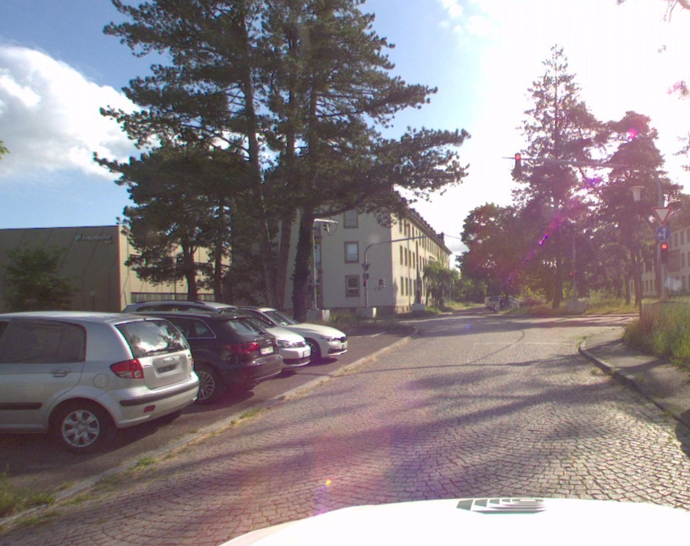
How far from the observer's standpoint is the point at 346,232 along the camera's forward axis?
57.1 m

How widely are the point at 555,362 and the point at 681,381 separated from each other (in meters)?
4.10

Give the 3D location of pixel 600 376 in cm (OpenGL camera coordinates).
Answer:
(494, -197, -941)

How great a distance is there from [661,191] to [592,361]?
101 feet

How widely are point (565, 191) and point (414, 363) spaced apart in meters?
35.9

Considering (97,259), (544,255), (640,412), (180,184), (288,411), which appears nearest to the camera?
(640,412)

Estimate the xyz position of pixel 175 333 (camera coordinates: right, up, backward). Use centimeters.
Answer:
(-212, -82, -802)

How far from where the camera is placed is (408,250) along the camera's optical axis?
64.7 meters

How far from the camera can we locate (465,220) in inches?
2560

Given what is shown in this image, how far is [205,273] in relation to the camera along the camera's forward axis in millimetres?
50501

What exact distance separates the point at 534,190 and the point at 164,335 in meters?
46.4

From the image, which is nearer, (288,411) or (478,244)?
(288,411)

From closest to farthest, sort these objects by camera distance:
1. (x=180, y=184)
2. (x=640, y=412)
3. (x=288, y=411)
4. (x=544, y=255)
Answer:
(x=640, y=412), (x=288, y=411), (x=180, y=184), (x=544, y=255)

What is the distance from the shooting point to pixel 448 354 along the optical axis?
47.3ft

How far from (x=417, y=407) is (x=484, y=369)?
390cm

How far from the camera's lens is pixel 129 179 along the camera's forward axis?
24.1 m

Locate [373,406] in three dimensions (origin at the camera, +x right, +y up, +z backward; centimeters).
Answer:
(47, -193, -792)

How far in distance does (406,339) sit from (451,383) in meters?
12.5

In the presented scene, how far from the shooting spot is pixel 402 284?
5992cm

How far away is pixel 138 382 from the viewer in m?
6.76

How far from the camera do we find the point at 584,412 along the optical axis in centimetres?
633

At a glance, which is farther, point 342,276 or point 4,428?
point 342,276
